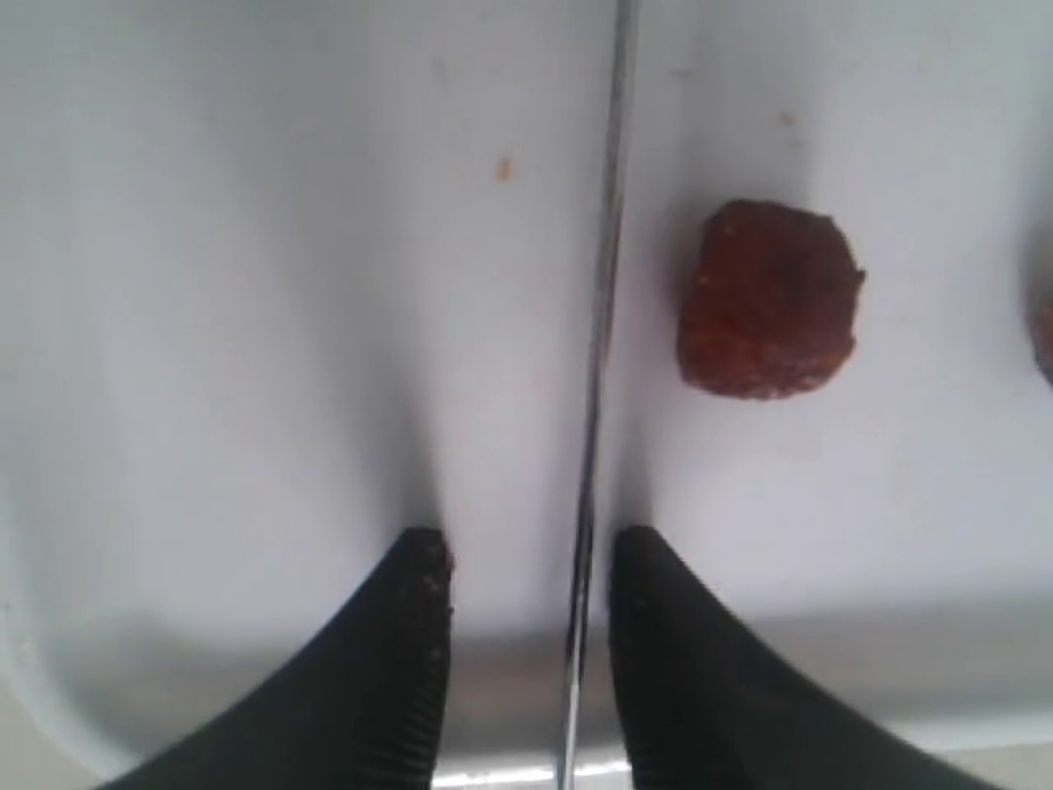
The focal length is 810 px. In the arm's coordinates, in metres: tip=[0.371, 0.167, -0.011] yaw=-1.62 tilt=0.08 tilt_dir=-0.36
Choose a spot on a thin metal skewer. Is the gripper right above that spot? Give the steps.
Thin metal skewer: pixel (627, 23)
Spot straight below the gripper: (533, 582)
Gap right in the image ~ 0.010 m
Gap up in the image ~ 0.079 m
Image right, in the arm's axes = (cos(yaw), sin(yaw)) = (cos(-1.62), sin(-1.62)) = (-0.049, -0.999)
Image up, in the arm's axes = (-sin(yaw), cos(yaw)) = (0.999, -0.049)
Move = gap right * image right + gap up * image up = 0.010 * (-0.049, -0.999) + 0.079 * (0.999, -0.049) = (0.078, -0.014) m
Target = tip + move = (0.371, 0.167) + (0.078, -0.014) = (0.449, 0.153) m
Length of the move = sqrt(0.078**2 + (-0.014)**2) = 0.079 m
Lined up (within 0.02 m)? 0.079 >= 0.02, so no
